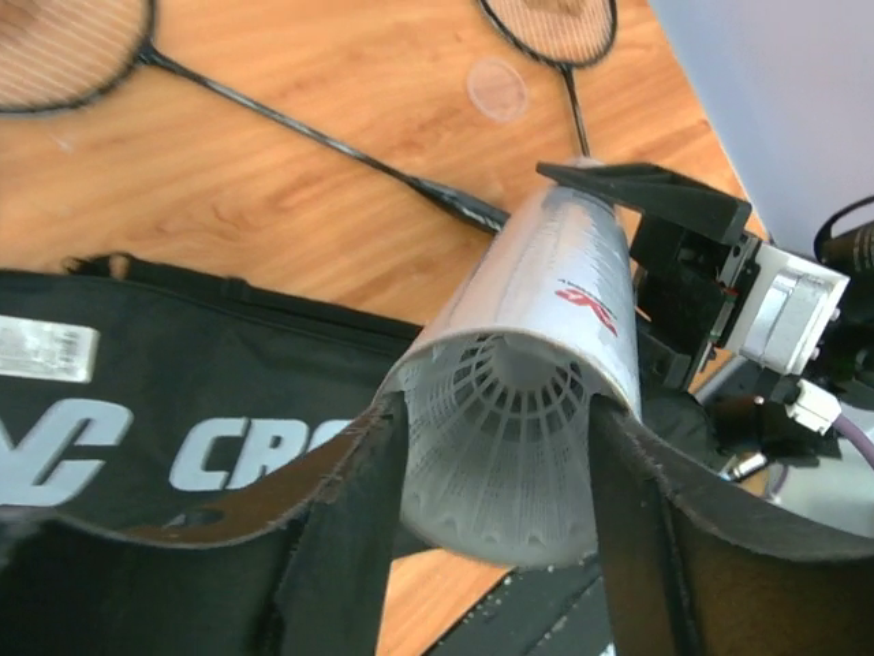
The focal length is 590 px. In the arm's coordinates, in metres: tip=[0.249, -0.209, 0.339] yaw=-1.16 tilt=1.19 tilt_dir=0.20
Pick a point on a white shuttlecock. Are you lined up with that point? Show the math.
White shuttlecock: pixel (507, 453)
Spot straight below the gripper: (459, 411)
Gap right in the image ≈ 0.014 m
Gap up in the image ≈ -0.011 m
Image right, in the arm's axes = (cos(yaw), sin(yaw)) = (cos(-1.16), sin(-1.16)) = (0.399, -0.917)
Image up, in the arm's axes = (-sin(yaw), cos(yaw)) = (0.917, 0.399)
Move = gap right × image right + gap up × image up = 0.014 × (0.399, -0.917) + (-0.011) × (0.917, 0.399) = (-0.005, -0.017) m
Goal = tip + move = (0.249, -0.209) + (-0.005, -0.017) = (0.244, -0.226) m
Distance to move = √((-0.005)² + (-0.017)²) = 0.018 m
Lined up (within 0.02 m)? 0.018 < 0.02, so yes
